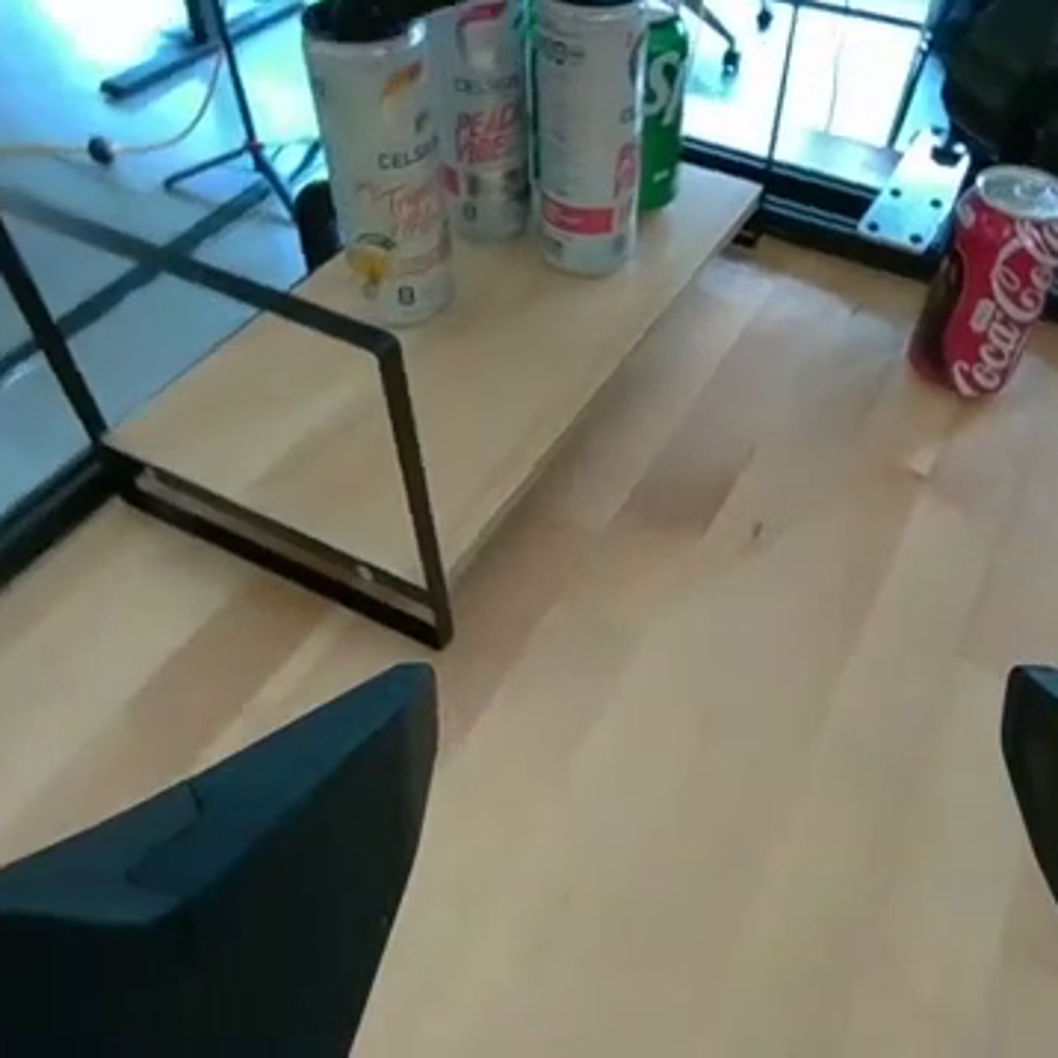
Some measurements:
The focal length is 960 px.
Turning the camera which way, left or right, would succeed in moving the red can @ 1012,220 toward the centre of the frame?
Right

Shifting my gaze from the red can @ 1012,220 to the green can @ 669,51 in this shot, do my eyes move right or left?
Left

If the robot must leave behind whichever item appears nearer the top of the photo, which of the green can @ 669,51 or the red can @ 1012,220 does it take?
The red can

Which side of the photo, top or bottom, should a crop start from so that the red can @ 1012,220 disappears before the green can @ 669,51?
Bottom

